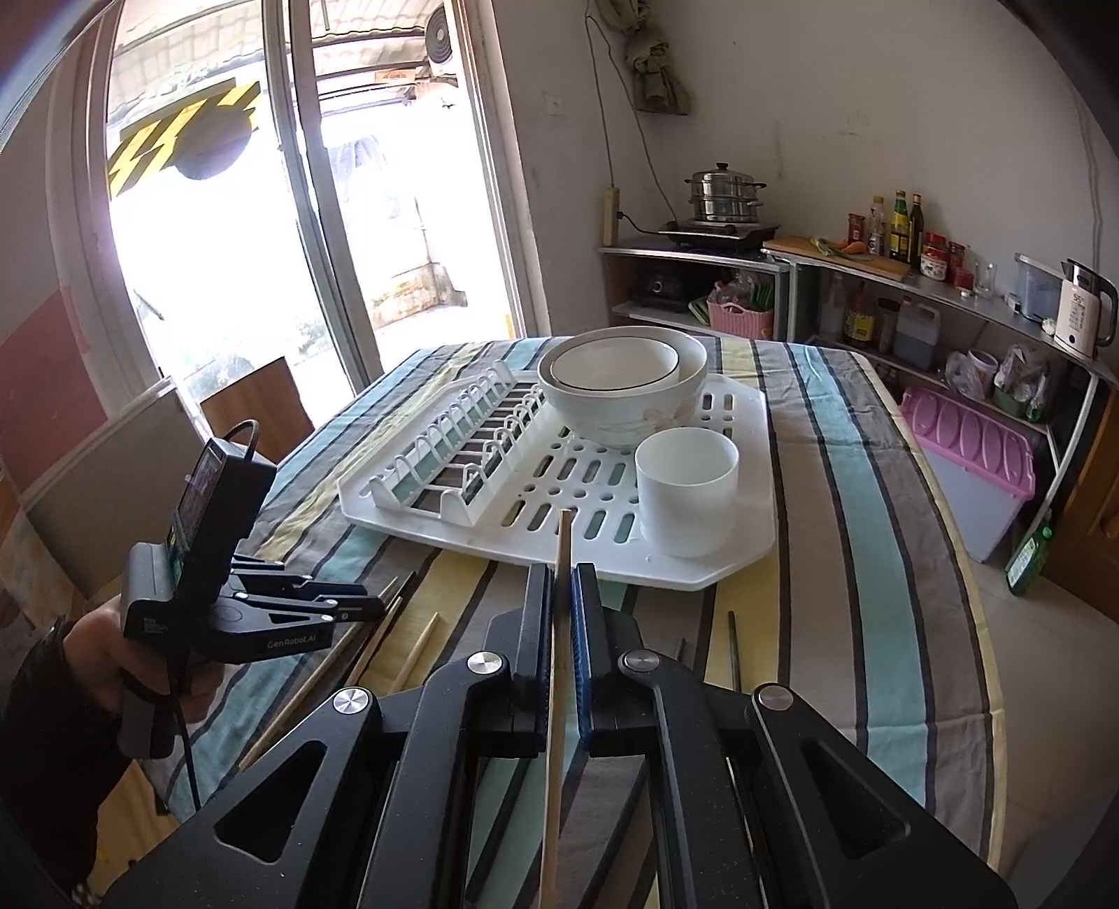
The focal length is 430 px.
Grasp planning: width of the white cup at x=685, y=468?
=> 2.4 in.
How long is the white cup at x=685, y=468 in actual size?
=> 3.5 in.
Give me the range from the camera to the white slotted plastic dish rack.
=> 14.6 in.
